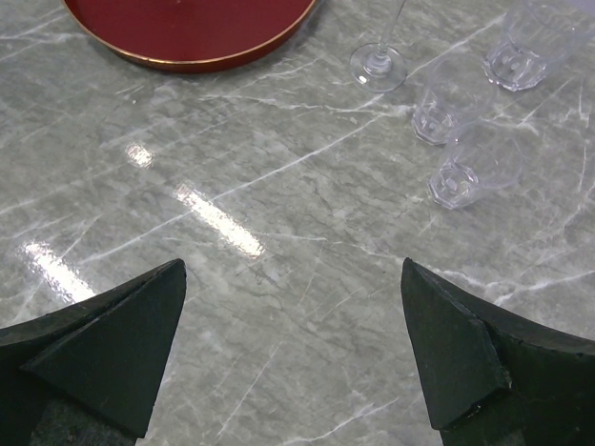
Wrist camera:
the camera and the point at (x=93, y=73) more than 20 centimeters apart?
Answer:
Yep
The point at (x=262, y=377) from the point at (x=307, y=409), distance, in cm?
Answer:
4.5 centimeters
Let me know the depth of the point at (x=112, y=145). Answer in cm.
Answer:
37.8 centimeters
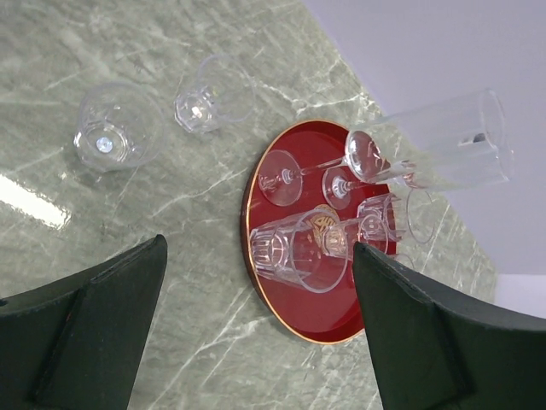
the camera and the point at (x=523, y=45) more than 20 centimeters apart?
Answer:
Yep
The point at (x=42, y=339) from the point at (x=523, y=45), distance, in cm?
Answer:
59.3 centimeters
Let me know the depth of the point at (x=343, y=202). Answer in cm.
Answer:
50.4 centimeters
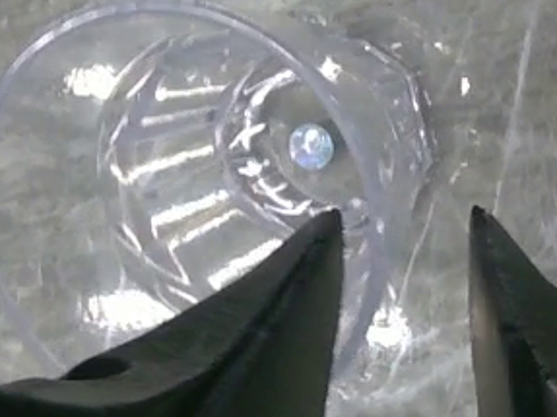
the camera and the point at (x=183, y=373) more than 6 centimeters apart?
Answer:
Yep
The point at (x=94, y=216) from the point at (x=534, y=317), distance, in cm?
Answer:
19.9 centimeters
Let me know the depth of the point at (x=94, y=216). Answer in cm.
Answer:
26.7 centimeters
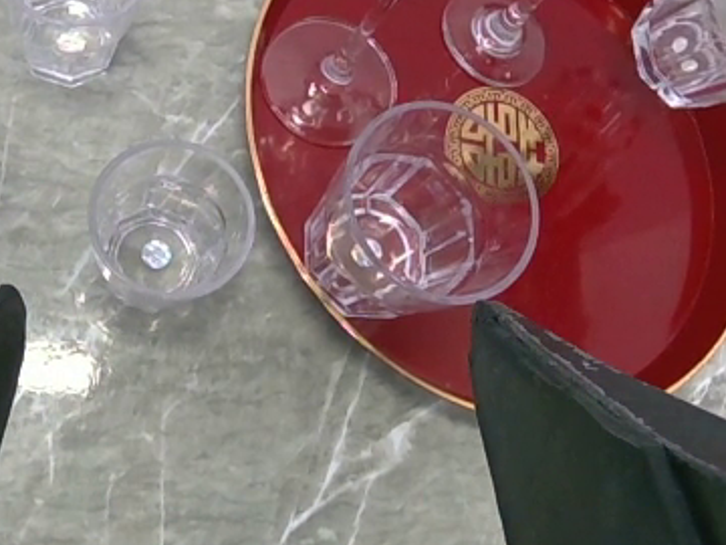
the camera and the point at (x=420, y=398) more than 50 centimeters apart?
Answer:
Nope
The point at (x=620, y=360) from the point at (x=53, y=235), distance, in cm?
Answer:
29.5 centimeters
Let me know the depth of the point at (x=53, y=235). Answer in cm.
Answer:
34.5 centimeters
